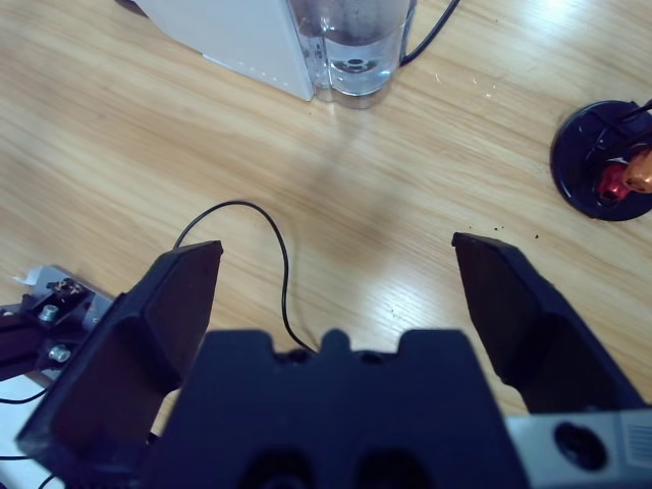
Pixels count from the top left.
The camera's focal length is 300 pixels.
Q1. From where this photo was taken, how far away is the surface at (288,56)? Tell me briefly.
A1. Somewhere near 234 millimetres.

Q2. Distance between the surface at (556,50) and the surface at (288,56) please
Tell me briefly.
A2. About 254 millimetres, straight-line.

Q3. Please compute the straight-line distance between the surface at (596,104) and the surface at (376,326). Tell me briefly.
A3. Estimated: 288 millimetres.

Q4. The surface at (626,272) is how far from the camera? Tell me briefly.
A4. 274 millimetres from the camera.

